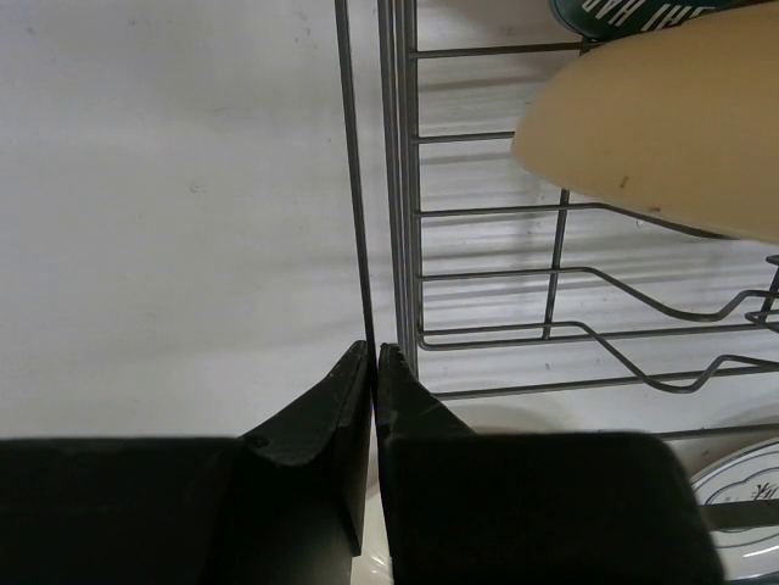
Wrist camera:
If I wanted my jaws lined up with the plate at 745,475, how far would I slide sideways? Right by 0.248 m
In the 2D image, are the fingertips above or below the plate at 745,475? Above
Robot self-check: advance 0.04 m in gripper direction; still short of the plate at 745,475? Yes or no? No
